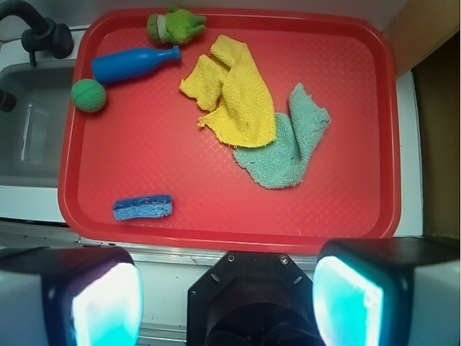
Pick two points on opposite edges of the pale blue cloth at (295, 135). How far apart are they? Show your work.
True size: about 12.3 cm
Opposite edges: (254, 179), (321, 109)
Size in the image = sqrt((321 - 254)^2 + (179 - 109)^2) = 97 px
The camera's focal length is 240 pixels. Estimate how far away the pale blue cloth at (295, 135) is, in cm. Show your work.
Distance from the camera = focal length * true size / size in the image = 240 * 12.3 / 97 = 30.4 cm
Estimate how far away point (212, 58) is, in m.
0.31
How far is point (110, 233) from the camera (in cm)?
28.6
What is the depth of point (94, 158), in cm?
31.1
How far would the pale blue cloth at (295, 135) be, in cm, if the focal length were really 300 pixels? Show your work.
Distance from the camera = focal length * true size / size in the image = 300 * 12.3 / 97 = 38.0 cm
